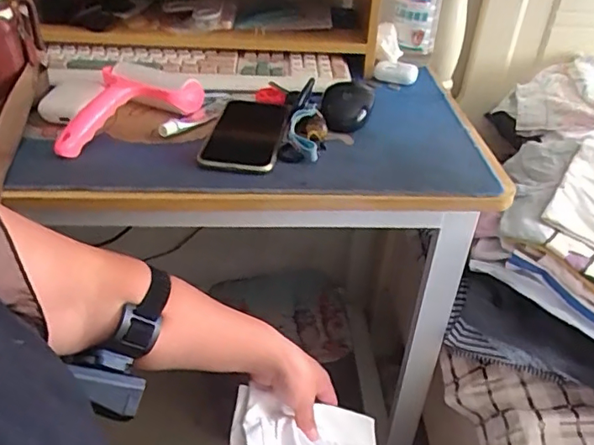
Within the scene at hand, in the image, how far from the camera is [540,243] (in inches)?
22.23

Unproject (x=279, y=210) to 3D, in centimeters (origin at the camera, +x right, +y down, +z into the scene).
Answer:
(-1.7, -1.1, 51.3)

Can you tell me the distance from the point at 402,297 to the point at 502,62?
1.555ft

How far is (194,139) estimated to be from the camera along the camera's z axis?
22.65 inches

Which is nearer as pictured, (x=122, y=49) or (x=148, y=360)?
(x=148, y=360)

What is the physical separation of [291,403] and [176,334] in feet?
0.496

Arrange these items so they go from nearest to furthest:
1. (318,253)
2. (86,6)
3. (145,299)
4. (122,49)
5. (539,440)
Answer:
(145,299) < (539,440) < (122,49) < (86,6) < (318,253)

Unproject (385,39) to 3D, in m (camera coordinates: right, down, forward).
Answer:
(0.119, -0.245, 0.727)

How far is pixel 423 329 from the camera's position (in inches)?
30.18

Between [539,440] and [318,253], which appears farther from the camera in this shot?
[318,253]

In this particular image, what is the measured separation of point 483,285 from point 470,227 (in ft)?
0.295

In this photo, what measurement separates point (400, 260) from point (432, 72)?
32.4 centimetres

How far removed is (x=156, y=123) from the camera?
0.614 m

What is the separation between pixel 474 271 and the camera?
2.020ft

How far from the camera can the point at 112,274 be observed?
418 mm

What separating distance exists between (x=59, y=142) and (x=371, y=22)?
39.5cm

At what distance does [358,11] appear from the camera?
71.8 centimetres

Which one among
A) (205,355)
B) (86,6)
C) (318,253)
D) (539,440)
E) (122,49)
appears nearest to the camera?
(205,355)

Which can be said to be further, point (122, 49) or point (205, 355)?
point (122, 49)

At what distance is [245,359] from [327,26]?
44.4 centimetres

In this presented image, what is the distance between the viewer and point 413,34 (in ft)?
2.355

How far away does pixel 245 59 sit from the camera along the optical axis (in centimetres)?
73.4

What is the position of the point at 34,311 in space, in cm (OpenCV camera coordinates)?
(-15.2, 5.1, 31.7)
